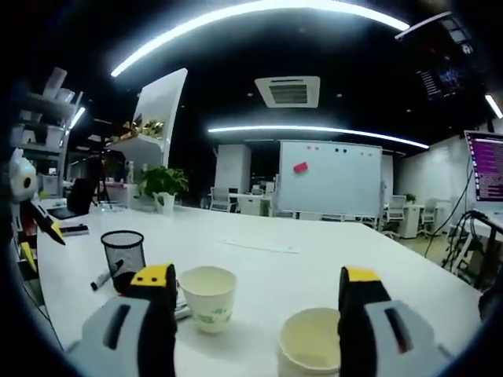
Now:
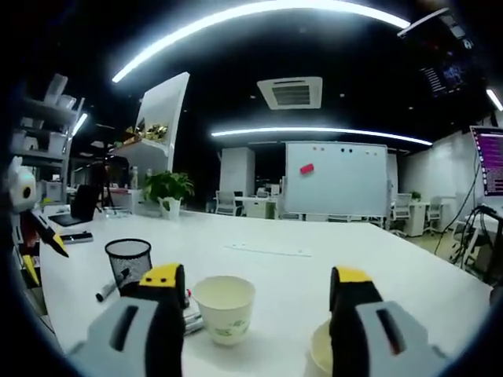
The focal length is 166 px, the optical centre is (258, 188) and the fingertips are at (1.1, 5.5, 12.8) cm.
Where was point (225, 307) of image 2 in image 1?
[207, 294]
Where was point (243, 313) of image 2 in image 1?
[224, 302]
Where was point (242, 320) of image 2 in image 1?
[223, 308]
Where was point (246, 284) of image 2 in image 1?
[229, 275]
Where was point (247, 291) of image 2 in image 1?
[230, 281]
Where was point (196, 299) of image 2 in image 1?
[181, 287]
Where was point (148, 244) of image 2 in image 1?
[141, 236]
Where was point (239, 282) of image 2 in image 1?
[223, 273]
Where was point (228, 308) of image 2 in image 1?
[209, 294]
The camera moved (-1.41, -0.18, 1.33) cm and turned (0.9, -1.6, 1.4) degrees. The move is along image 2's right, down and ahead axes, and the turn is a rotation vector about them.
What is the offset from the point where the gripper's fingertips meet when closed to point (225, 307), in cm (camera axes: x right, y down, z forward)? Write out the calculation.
In image 1: (207, 294)
Lens distortion: too large to triangulate
Estimated depth ≈ 13.5 cm
Right of the camera ≈ -3.4 cm
Down from the camera ≈ 12.1 cm
From the fingertips = (right, down, depth) − fingertips = (-3.4, 12.1, 13.5) − (1.1, 5.5, 12.8) = (-4.5, 6.6, 0.7) cm
If I closed now, would that point be between the fingertips? no
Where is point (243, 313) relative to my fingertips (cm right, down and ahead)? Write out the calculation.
In image 1: (224, 302)
Lens distortion: too large to triangulate
Estimated depth ≈ 13.6 cm
Right of the camera ≈ -1.6 cm
Down from the camera ≈ 13.0 cm
From the fingertips = (right, down, depth) − fingertips = (-1.6, 13.0, 13.6) − (1.1, 5.5, 12.8) = (-2.7, 7.5, 0.8) cm
If I closed now, would that point be between the fingertips? no
